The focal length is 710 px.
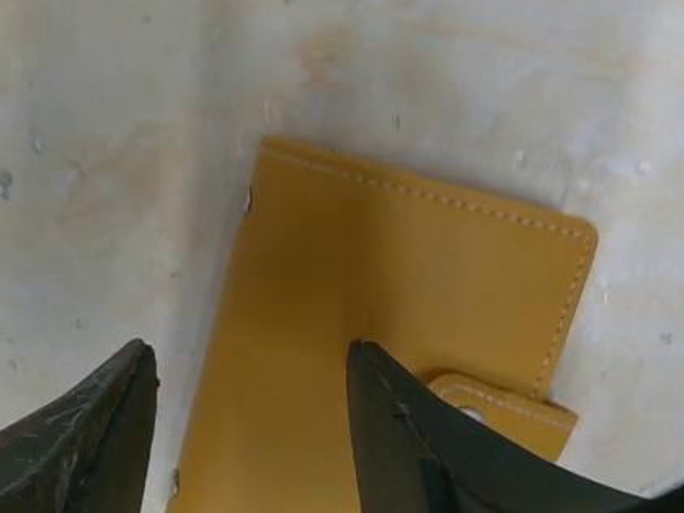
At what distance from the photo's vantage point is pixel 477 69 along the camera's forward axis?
0.163m

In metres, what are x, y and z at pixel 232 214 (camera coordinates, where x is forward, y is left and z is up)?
(0.170, 0.027, 0.010)

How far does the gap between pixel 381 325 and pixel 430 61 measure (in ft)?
0.200

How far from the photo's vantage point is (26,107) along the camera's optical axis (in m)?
0.165

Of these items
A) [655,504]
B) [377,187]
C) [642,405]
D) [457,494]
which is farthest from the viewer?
[642,405]

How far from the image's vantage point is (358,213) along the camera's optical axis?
158 millimetres

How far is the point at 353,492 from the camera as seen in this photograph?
17.2 centimetres

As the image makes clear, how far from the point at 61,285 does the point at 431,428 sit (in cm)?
11.5

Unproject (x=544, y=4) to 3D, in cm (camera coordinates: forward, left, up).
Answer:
(16.0, -4.4, 5.6)

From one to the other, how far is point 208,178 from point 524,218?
0.073 meters

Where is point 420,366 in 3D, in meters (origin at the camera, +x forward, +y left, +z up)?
(0.165, -0.018, -0.025)

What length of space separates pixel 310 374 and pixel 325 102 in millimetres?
64

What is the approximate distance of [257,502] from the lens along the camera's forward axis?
6.78 inches

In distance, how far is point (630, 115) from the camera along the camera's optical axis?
16.5 centimetres

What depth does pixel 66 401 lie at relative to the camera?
0.105 m

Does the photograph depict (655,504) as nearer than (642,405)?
Yes

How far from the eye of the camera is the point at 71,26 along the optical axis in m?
0.162

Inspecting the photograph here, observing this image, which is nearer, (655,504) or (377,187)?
(655,504)

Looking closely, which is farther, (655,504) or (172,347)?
(172,347)

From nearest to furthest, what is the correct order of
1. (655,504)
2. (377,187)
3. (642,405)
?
(655,504) < (377,187) < (642,405)

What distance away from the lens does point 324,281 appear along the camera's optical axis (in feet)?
0.528

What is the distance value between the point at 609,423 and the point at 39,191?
15.1 cm

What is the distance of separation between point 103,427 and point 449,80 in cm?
10.9
